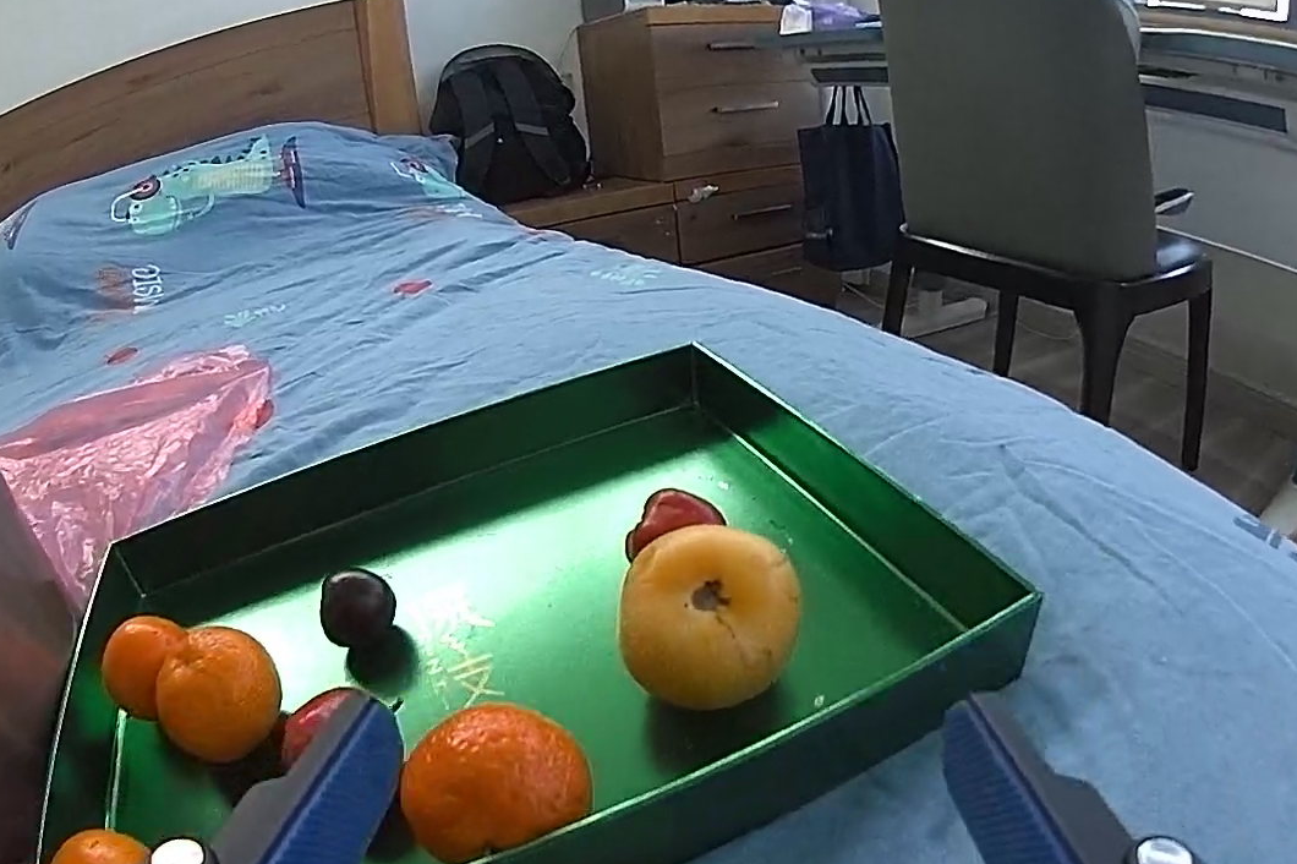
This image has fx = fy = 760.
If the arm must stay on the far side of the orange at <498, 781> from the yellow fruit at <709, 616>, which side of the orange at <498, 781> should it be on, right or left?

left

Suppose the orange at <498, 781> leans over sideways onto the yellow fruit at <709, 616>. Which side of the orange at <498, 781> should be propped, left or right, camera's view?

right

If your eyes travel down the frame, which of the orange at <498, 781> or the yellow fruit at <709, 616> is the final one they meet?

the orange

